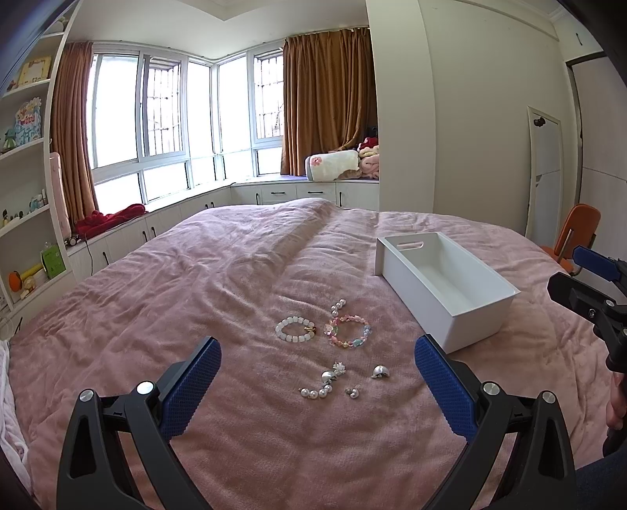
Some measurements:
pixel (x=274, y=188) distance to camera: 2.08 m
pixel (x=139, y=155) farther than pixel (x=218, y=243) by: 0.80 m
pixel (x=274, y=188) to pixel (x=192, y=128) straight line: 1.43 m
